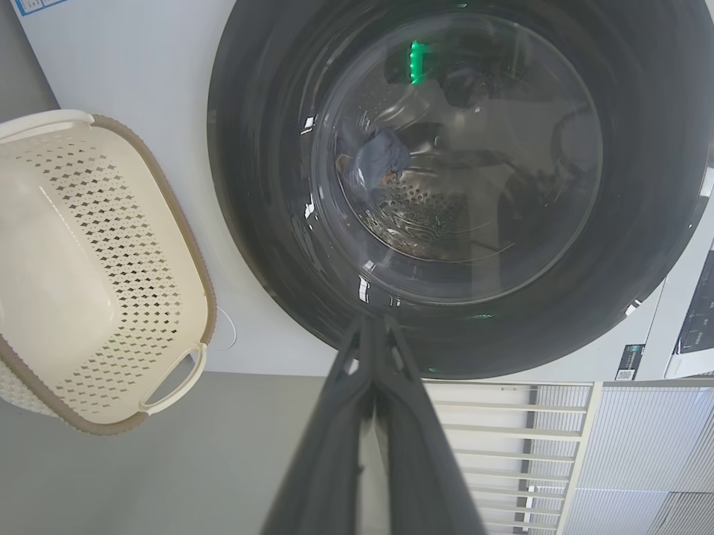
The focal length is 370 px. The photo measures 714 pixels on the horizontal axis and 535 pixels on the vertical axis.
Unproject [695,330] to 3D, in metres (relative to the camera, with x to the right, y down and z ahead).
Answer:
(0.401, 0.075, 0.384)

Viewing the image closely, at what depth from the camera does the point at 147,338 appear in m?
0.477

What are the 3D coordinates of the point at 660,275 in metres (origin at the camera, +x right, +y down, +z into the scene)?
(0.287, 0.008, 0.312)

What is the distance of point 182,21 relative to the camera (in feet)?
1.118

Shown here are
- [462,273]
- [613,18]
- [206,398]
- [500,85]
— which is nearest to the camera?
[613,18]

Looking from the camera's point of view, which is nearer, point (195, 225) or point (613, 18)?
point (613, 18)

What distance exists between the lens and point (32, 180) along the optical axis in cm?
40.9

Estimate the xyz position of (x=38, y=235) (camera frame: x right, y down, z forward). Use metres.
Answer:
(-0.361, -0.036, 0.420)

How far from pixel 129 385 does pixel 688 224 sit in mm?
580

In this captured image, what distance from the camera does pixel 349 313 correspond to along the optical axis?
1.391 feet

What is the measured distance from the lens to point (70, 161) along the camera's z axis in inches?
15.65

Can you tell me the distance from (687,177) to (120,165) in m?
0.554

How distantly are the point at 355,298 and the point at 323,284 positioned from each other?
0.135ft

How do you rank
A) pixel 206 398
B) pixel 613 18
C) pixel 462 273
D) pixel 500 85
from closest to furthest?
pixel 613 18 → pixel 500 85 → pixel 462 273 → pixel 206 398

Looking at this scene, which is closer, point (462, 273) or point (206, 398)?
point (462, 273)

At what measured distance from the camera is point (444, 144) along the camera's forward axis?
363mm

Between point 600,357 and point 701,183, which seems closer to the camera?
point 701,183

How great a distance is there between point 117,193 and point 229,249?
139mm

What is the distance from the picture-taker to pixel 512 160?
34.4 cm

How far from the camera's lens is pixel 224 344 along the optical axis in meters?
0.560

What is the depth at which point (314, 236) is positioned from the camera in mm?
407

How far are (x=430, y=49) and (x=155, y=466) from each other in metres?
0.645

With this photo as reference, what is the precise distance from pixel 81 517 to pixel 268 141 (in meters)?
0.483
